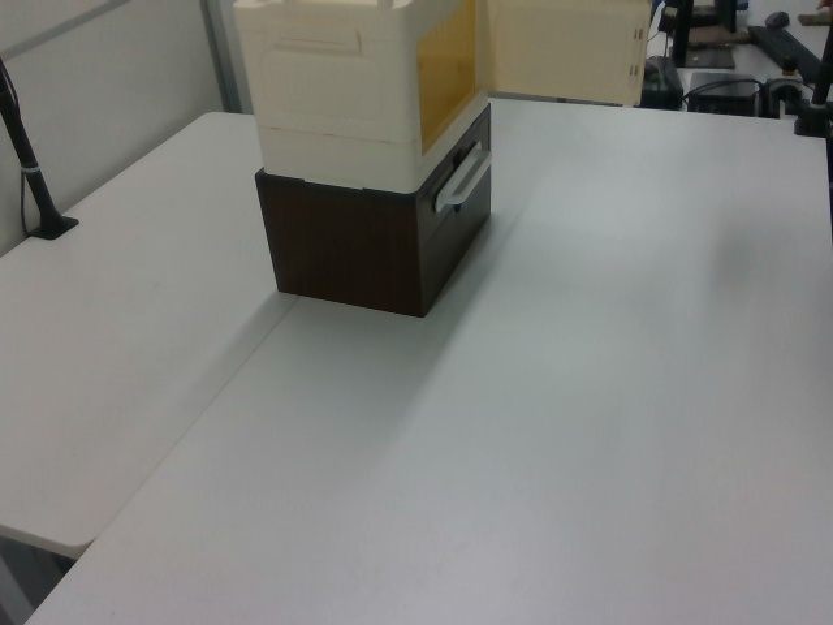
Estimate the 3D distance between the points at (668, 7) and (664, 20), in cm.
1.8
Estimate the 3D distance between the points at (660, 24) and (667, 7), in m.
0.027
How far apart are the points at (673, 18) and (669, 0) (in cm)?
3.9
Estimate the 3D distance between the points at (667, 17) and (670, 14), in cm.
0.6
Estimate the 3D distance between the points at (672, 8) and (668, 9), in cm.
0.6
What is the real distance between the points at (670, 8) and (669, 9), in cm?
0.3
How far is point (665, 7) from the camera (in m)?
1.129
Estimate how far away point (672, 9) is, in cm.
112.1
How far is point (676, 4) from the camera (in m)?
1.102
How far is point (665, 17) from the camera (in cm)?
112.9
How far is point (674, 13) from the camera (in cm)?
112.9
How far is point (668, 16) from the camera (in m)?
1.127
